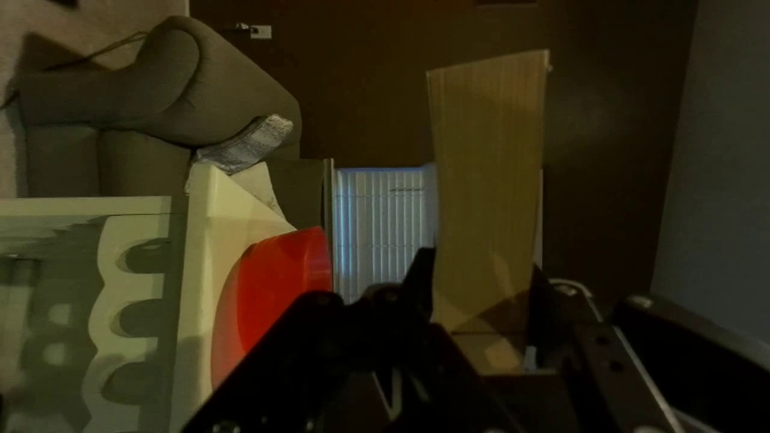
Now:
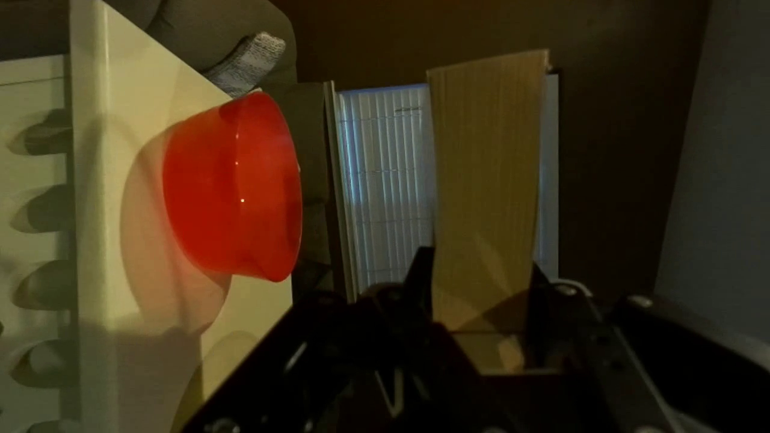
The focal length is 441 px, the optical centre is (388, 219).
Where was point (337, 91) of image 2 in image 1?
[335, 168]
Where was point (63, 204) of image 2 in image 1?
[157, 314]
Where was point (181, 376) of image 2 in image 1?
out of view
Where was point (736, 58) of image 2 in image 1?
[702, 167]
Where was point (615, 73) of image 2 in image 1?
[595, 171]
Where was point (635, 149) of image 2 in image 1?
[614, 242]
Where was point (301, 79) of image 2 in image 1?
[303, 156]
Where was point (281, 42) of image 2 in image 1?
[290, 123]
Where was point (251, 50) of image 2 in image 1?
[262, 129]
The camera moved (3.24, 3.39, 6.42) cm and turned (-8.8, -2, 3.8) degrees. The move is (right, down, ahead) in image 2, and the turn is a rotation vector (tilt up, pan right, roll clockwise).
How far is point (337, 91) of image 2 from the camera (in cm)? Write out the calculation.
Same point in image 1: (335, 168)
Lens distortion: small
Without the rotation = (335, 168) rotated by (8.8, 2, -3.8) degrees = (344, 101)
Disparity in y = 101 - 91 = 10 px
Pixels from centre = 101 - 219 = -118 px
Depth = (focal length · move down - pixels from centre · move ahead) / disparity = (441 · 3.39 - (-118) · 6.42) / 10 = (1494.99 - (-757.56)) / 10 = 2252.55 / 10 = 225.3 cm
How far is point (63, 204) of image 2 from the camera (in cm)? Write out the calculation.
Same point in image 1: (157, 314)
Lens distortion: small
Without the rotation = (157, 314) rotated by (8.8, 2, -3.8) degrees = (186, 258)
Disparity in x = 186 - 63 = 123 px
Pixels from centre = 186 - 388 = -202 px
Depth = (focal length · move right - pixels from centre · move ahead) / disparity = (441 · 3.24 - (-202) · 6.42) / 123 = (1428.84 - (-1296.84)) / 123 = 2725.68 / 123 = 22.2 cm
